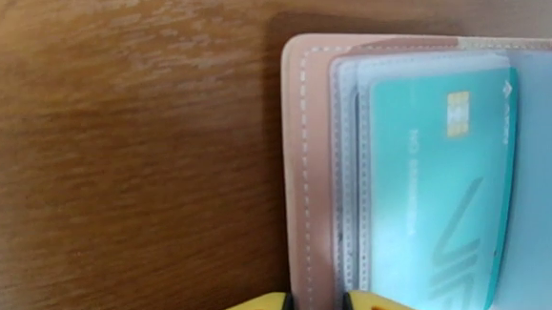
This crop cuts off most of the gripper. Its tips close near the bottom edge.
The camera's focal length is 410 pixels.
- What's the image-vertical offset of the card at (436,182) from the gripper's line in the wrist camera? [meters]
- Up: 0.024 meters
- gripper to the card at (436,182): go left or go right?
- Right
